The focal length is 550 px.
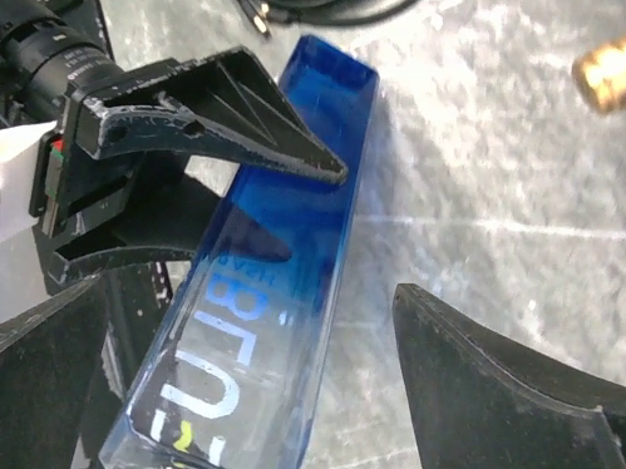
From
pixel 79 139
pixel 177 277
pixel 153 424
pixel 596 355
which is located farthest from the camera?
pixel 177 277

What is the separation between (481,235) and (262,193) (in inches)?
7.30

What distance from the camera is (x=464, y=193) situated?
0.376 m

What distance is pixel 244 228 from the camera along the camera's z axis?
0.734ft

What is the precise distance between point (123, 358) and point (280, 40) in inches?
11.23

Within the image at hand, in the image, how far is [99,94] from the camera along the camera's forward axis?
0.194 meters

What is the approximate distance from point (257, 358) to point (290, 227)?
67 millimetres

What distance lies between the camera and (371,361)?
1.272 ft

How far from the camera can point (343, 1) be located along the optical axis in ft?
1.307

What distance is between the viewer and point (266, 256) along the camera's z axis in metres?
0.220

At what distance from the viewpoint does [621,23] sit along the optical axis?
355 millimetres

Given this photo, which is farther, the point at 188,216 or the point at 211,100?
the point at 188,216

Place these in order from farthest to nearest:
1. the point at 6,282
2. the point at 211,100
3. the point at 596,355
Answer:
1. the point at 6,282
2. the point at 596,355
3. the point at 211,100

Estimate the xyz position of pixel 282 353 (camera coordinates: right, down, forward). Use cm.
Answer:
(-1.1, 4.2, 19.5)

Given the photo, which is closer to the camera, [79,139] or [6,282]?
[79,139]

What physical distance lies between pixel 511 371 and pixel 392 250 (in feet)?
0.984

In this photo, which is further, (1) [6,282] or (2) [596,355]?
(1) [6,282]

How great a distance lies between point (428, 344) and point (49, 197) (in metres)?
0.181

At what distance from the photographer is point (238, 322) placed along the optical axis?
195 mm

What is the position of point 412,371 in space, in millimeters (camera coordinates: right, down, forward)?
(24, 33, 134)

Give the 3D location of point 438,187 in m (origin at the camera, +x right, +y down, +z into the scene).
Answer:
(0.085, -0.032, 0.381)

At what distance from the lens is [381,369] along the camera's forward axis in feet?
1.265

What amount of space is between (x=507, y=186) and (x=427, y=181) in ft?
0.169
